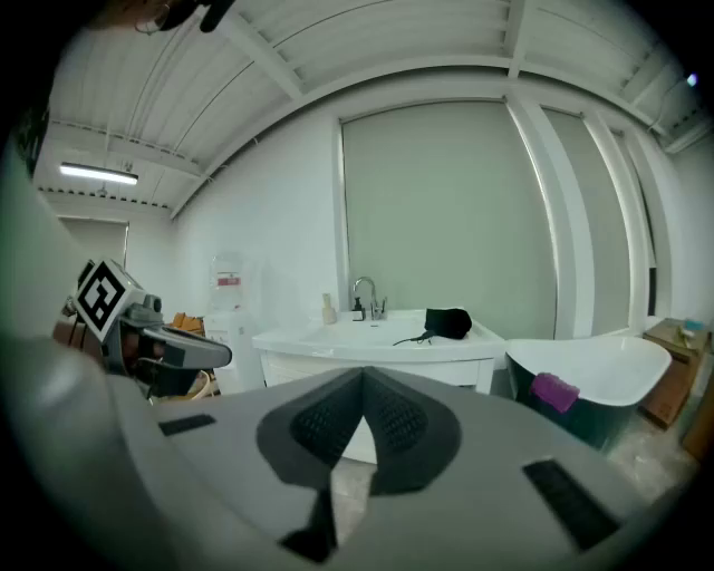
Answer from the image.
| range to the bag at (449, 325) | 61.3 cm |
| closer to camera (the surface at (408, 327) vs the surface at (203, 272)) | the surface at (408, 327) |
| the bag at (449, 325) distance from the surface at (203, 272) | 275.0 cm |
